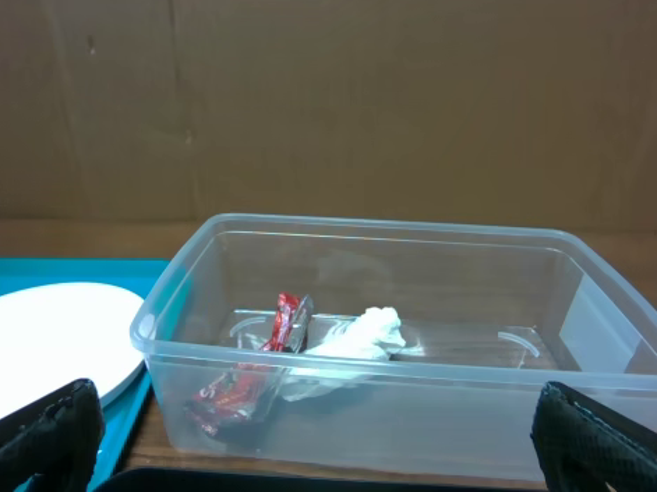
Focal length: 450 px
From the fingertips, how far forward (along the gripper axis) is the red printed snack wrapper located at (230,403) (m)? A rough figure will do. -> Close to 0.13 m.
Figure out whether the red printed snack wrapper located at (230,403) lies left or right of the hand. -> Hmm, left.
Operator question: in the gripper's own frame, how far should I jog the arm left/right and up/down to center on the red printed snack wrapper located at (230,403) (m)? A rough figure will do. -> It's 0.05 m to the left and 0.13 m down in the gripper's frame.
